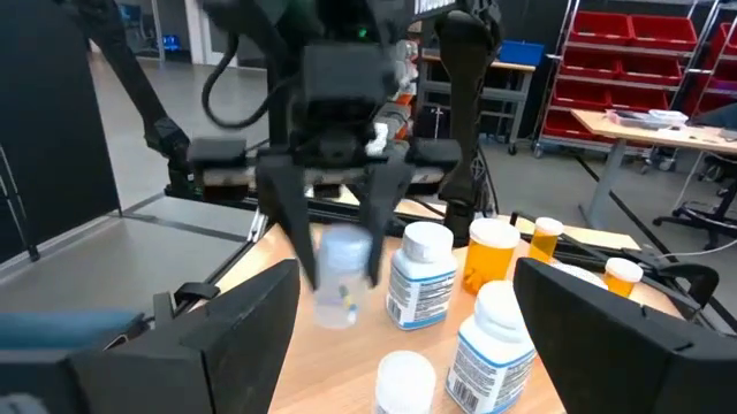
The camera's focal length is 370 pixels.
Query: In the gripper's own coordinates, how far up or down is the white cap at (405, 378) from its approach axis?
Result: The up/down offset of the white cap at (405, 378) from the tool axis, in the end effector's frame, is 0.097m down.
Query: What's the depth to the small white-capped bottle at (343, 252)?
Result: From the lens, the small white-capped bottle at (343, 252) is about 0.219m away.
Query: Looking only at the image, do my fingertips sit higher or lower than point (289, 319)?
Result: In the image, the fingertips appear higher than point (289, 319).
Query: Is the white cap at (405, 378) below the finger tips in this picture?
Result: Yes.
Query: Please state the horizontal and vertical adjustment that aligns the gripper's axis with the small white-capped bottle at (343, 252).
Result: To center the small white-capped bottle at (343, 252) on the tool axis, the gripper moves 0.026m left and 0.045m down.
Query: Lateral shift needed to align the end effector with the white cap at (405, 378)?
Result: The arm's lateral step to align the jaws with the white cap at (405, 378) is 0.008m right.
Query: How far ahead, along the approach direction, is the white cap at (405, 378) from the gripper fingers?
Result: Depth-wise, along the approach, the white cap at (405, 378) lies in front of the fingers by 0.055m.
